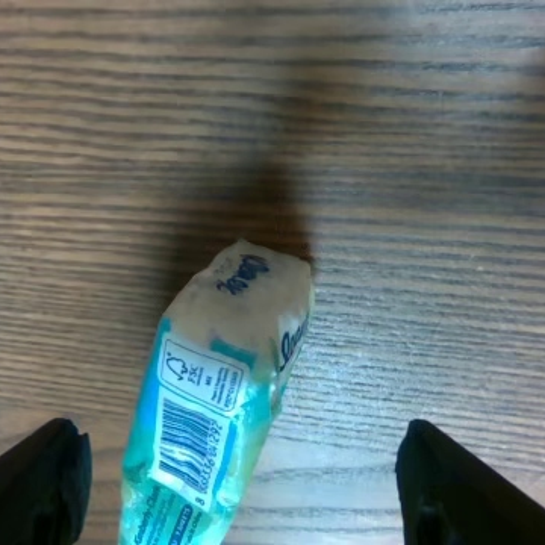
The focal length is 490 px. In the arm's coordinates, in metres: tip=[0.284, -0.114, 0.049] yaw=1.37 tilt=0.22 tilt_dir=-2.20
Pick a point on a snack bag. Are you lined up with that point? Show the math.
Snack bag: at (233, 324)
Where the gripper would land: (226, 434)
Error right in the image ≈ 0.000 m
Error up in the image ≈ 0.021 m
Image right, in the arm's axes = (cos(yaw), sin(yaw)) = (cos(1.37), sin(1.37)) = (0.199, 0.980)
Image up, in the arm's axes = (-sin(yaw), cos(yaw)) = (-0.980, 0.199)
Move = error right · image right + error up · image up = 0.000 · (0.199, 0.980) + 0.021 · (-0.980, 0.199) = (-0.021, 0.004) m
New position = tip + move = (0.284, -0.114) + (-0.021, 0.004) = (0.263, -0.110) m
Distance to move = √((-0.021)² + 0.004²) = 0.021 m
Lined up (within 0.02 m)? 0.021 ≥ 0.02, so no
